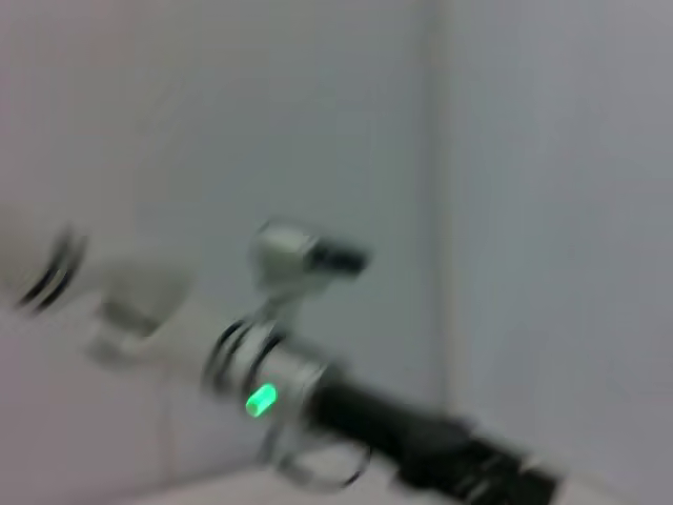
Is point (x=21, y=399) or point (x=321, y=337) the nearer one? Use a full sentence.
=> Of point (x=21, y=399) and point (x=321, y=337), the camera is closer to point (x=21, y=399).
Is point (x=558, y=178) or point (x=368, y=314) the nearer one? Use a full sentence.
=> Of point (x=558, y=178) and point (x=368, y=314), the camera is closer to point (x=558, y=178).
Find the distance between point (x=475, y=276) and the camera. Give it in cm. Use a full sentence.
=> Point (x=475, y=276) sits 85.2 centimeters from the camera.
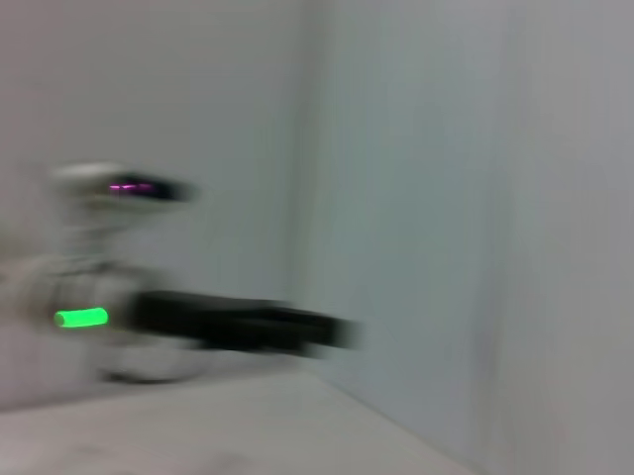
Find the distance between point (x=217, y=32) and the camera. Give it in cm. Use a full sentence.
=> Point (x=217, y=32) sits 78.3 centimeters from the camera.
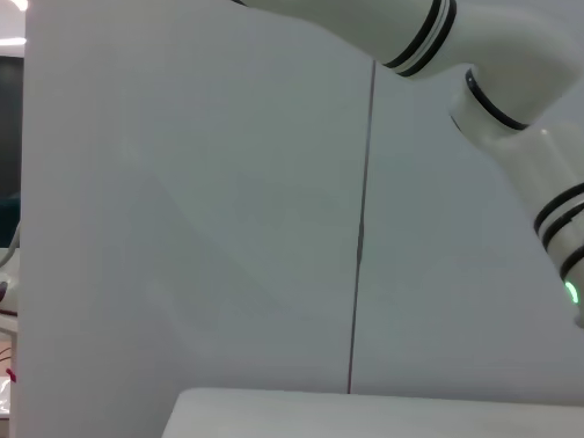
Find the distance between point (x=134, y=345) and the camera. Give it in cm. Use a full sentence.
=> Point (x=134, y=345) sits 78.2 centimeters from the camera.
